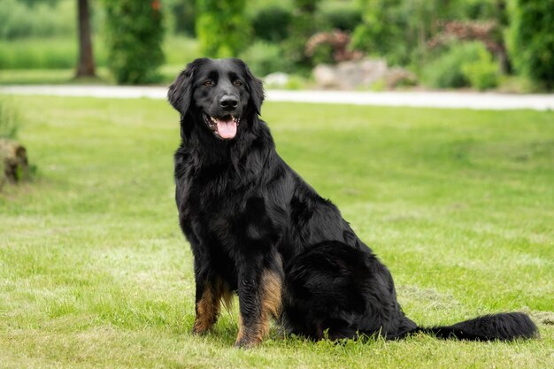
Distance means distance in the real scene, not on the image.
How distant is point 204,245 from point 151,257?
2815 mm

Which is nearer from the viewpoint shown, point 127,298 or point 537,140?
point 127,298

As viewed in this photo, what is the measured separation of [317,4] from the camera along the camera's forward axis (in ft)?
103

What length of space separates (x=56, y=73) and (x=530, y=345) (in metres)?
33.6

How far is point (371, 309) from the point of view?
4727 mm

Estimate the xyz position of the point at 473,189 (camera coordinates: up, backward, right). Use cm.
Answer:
(-7, -1107, 276)

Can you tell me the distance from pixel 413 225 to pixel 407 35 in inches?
787

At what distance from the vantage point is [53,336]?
15.3 ft

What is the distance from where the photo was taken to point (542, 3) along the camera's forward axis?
1961cm

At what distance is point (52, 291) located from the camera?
5.97 m

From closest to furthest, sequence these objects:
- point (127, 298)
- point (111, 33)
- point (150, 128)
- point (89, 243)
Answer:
point (127, 298), point (89, 243), point (150, 128), point (111, 33)

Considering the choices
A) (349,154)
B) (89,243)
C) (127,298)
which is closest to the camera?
(127,298)

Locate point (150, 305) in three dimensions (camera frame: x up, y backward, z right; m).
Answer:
(-0.87, -5.67, -0.91)

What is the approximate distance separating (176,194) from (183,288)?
1670mm

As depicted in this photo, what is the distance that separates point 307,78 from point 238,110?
2405 cm

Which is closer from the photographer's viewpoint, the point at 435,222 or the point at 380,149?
the point at 435,222

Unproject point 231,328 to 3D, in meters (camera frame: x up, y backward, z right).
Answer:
(-0.96, -5.26, -0.30)

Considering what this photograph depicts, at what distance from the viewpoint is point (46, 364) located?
4164 millimetres

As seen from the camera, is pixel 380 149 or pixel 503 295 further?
pixel 380 149

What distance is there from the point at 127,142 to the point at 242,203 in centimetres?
1063

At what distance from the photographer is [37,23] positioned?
1576 inches

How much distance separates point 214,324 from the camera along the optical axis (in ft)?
17.0

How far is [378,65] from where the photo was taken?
24516mm
